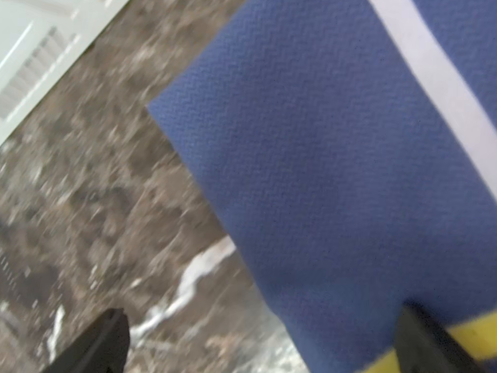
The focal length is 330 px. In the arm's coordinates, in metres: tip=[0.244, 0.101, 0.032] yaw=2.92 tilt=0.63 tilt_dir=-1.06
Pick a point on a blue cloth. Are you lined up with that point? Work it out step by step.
Blue cloth: at (452, 50)
Going straight down, the gripper lands at: (283, 298)
Error right in the image ≈ 0.049 m
Error up in the image ≈ 0.075 m
Image right, in the arm's axes = (cos(yaw), sin(yaw)) = (cos(2.92), sin(2.92)) = (-0.976, 0.220)
Image up, in the arm's axes = (-sin(yaw), cos(yaw)) = (-0.220, -0.976)
Move = error right · image right + error up · image up = 0.049 · (-0.976, 0.220) + 0.075 · (-0.220, -0.976) = (-0.064, -0.062) m
New position = tip + move = (0.244, 0.101) + (-0.064, -0.062) = (0.180, 0.039) m
Distance to move = √((-0.064)² + (-0.062)²) = 0.089 m
Lined up (within 0.02 m)? 0.089 ≥ 0.02, so no
